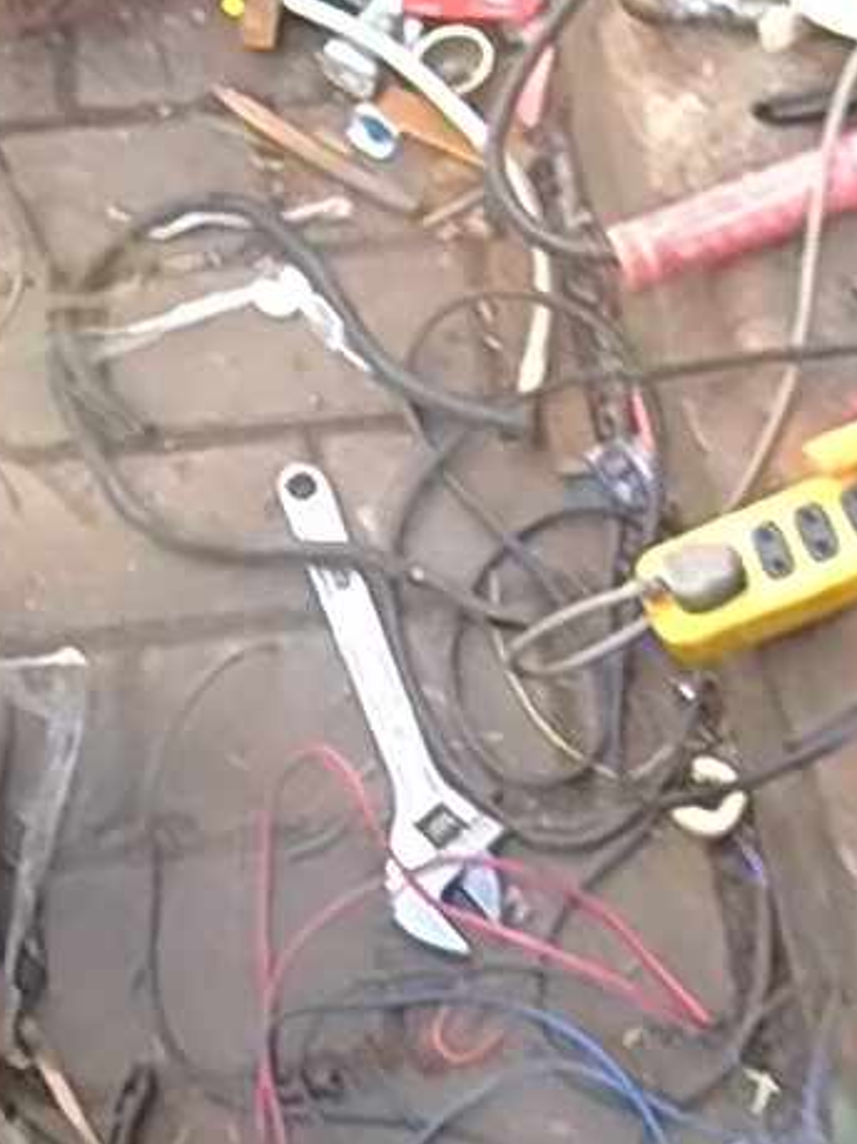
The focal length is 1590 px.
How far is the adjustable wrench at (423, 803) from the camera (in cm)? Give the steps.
Edge pixels: (318, 468), (454, 957)
True size across the line of sight ~ 28.7 cm
Size in pixels = sqrt((454 - 318)**2 + (957 - 468)**2) = 508 px
Depth = focal length * true size / size in pixels = 1590 * 28.7 / 508 = 89.8 cm
